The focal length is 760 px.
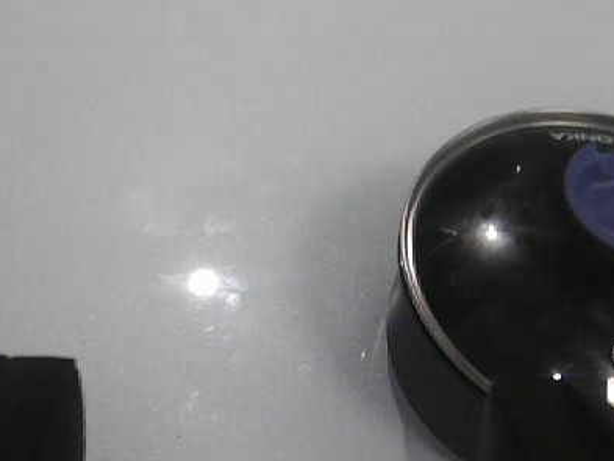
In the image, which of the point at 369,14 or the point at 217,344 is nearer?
the point at 217,344

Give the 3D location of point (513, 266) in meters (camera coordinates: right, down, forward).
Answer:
(0.088, 0.015, 0.332)

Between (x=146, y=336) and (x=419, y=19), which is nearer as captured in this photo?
(x=146, y=336)

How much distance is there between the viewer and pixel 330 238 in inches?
17.72

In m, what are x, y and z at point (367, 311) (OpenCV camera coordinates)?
(0.034, 0.045, 0.425)

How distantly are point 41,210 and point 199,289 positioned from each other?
10.9 centimetres

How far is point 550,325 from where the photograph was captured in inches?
12.49

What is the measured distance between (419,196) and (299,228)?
0.362 ft

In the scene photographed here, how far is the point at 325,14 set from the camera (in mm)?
555

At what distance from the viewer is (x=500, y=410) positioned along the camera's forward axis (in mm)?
104

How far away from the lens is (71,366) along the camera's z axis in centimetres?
10.8

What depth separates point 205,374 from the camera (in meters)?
0.400

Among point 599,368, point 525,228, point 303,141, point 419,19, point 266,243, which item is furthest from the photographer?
point 419,19

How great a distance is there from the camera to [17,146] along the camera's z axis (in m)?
0.476

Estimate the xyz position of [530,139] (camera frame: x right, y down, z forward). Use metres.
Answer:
(0.110, -0.045, 0.382)

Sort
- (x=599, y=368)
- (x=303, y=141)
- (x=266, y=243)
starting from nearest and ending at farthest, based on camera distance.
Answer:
(x=599, y=368) → (x=266, y=243) → (x=303, y=141)

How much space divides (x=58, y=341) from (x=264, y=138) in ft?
0.588

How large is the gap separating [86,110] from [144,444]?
22.7 centimetres

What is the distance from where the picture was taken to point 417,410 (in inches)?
15.01

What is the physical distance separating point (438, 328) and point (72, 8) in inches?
14.72

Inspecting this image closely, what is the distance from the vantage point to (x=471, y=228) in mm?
346

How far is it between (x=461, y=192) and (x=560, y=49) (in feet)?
0.785

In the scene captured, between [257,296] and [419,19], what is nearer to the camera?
[257,296]
